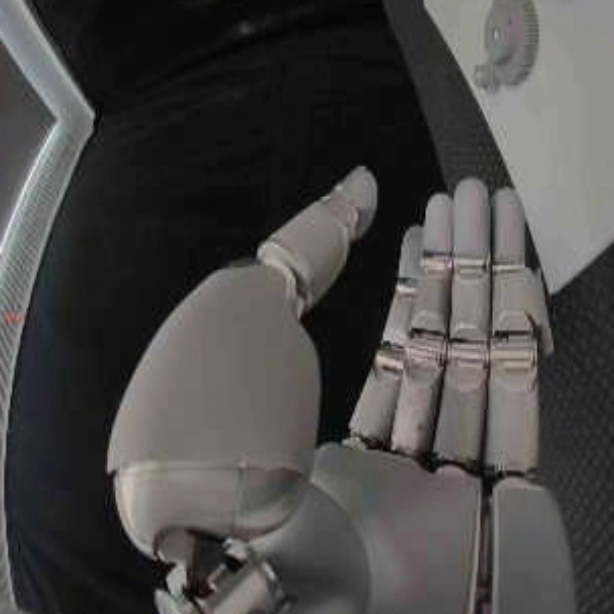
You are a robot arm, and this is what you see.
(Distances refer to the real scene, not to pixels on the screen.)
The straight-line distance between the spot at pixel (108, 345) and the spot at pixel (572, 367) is 1104 mm.
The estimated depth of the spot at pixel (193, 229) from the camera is 924 mm.
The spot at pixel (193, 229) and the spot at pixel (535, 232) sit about 977 mm from each other.
